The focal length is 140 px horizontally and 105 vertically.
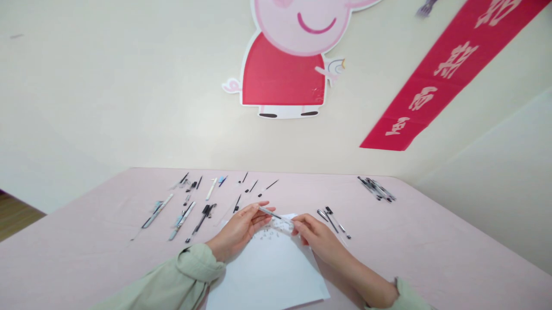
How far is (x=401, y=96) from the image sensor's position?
426 mm

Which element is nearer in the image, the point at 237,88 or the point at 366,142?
the point at 237,88

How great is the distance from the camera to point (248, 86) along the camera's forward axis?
0.357 m

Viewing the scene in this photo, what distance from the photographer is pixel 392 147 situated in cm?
56.8

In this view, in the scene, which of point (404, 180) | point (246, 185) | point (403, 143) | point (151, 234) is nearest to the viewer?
point (151, 234)

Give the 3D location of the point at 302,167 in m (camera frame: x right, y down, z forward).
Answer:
(0.120, 0.062, 0.604)

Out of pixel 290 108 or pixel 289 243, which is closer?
pixel 289 243

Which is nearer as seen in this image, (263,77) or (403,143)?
(263,77)

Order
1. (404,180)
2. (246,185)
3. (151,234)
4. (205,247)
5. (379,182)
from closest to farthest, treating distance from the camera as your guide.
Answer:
1. (205,247)
2. (151,234)
3. (246,185)
4. (379,182)
5. (404,180)

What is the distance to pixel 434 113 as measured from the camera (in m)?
0.478

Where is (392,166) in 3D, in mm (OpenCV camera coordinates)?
(559, 62, 650)

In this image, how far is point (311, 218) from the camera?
12.72 inches

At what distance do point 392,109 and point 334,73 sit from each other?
27.0 centimetres

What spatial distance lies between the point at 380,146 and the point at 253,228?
61.1 cm

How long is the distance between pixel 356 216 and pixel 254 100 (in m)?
0.555

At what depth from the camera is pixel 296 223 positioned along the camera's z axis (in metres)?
0.307

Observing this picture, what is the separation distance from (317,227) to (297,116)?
1.308 ft

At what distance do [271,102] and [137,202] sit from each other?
21.04 inches

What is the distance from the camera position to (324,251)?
0.259 meters

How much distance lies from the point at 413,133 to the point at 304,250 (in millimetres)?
663

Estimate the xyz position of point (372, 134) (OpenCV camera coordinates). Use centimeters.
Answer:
(36.9, -11.3, 51.8)

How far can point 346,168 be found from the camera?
2.092 feet

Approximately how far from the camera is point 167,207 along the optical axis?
375 millimetres
